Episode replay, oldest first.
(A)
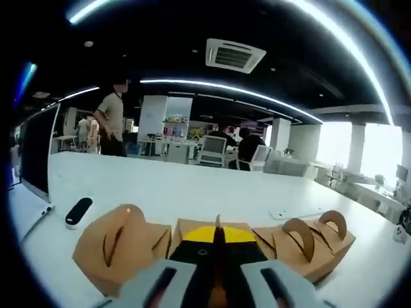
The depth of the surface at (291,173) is 1062 millimeters.
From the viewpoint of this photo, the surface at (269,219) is 335 millimeters away.
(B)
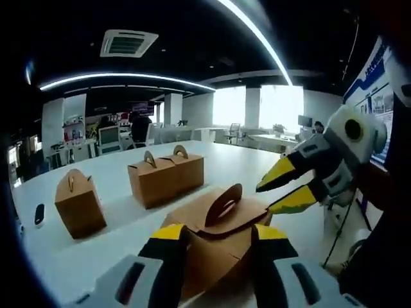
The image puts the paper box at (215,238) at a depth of 109 millimeters.
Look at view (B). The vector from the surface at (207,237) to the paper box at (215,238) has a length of 7 millimeters.
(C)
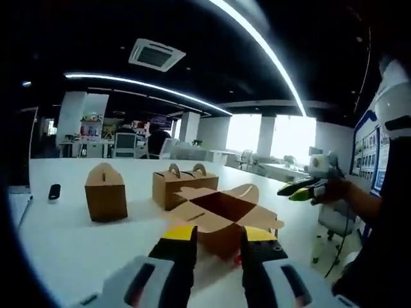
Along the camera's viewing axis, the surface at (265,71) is 2232 millimeters out.
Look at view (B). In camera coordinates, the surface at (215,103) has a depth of 5303 millimeters.
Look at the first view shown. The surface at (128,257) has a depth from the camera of 75 millimeters.
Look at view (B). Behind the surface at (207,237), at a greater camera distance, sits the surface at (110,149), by 1835 millimeters.
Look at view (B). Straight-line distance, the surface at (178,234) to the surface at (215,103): 5845 millimeters.
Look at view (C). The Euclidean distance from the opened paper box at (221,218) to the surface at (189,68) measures 3263 millimeters.
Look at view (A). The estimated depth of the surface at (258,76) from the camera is 2595 millimeters.
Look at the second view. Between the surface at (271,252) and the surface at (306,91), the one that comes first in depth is the surface at (271,252).
